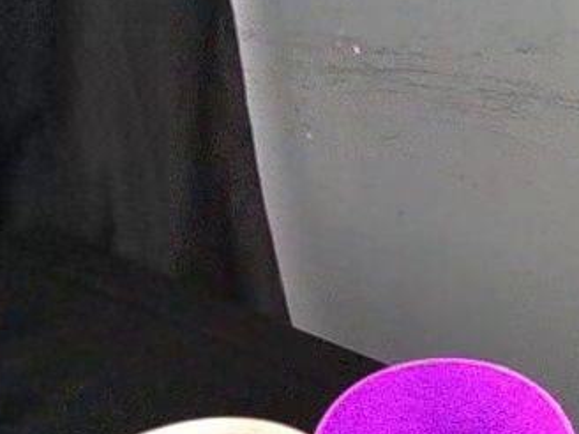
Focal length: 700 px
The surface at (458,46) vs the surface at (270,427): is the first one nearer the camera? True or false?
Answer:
False.
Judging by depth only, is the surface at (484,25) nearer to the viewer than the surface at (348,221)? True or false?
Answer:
True.
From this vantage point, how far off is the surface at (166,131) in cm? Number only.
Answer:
91.3
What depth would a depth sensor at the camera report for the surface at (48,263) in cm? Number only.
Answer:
75.9
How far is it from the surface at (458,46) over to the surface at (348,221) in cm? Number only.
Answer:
28.5
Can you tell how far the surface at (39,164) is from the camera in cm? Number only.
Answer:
89.4
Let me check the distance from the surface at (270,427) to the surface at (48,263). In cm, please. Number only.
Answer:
48.5
